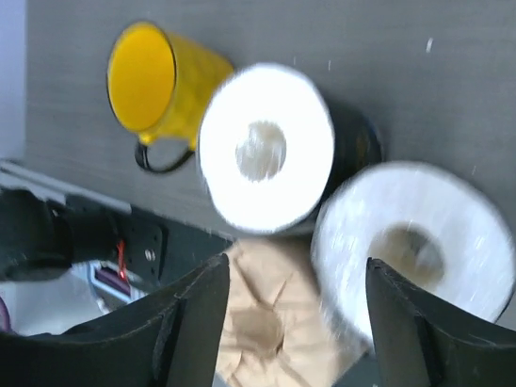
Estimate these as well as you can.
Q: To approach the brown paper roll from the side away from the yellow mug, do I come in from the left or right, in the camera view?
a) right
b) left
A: a
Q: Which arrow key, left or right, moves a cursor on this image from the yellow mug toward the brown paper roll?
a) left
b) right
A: b
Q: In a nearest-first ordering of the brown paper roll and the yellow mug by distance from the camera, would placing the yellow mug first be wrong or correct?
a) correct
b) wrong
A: b
